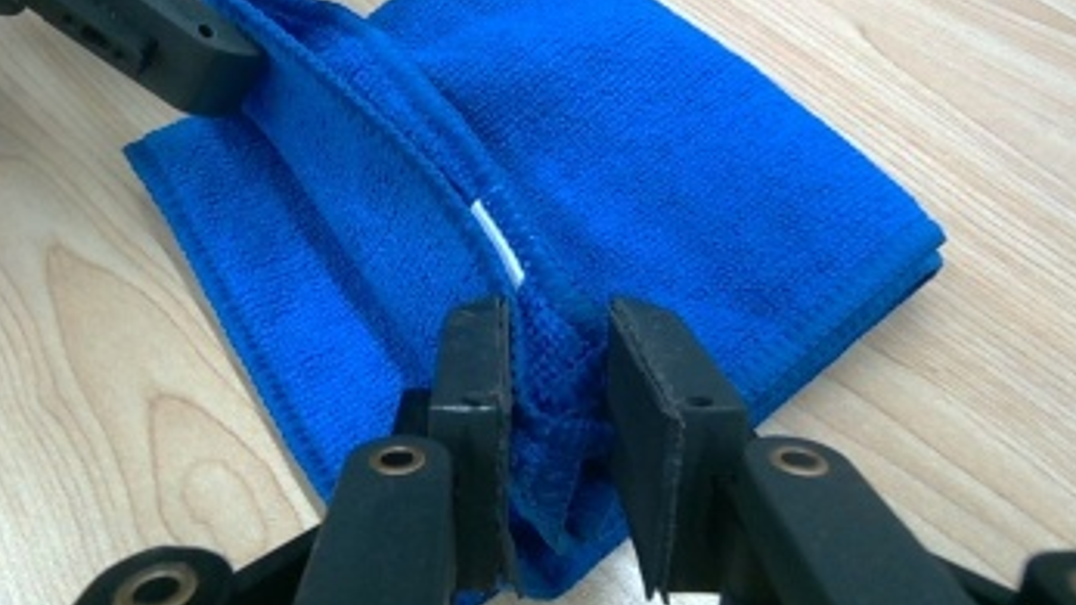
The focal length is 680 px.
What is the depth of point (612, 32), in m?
0.170
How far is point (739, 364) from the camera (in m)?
0.133
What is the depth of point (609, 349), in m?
0.093
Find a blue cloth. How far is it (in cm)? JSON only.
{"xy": [510, 141], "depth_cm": 16.3}
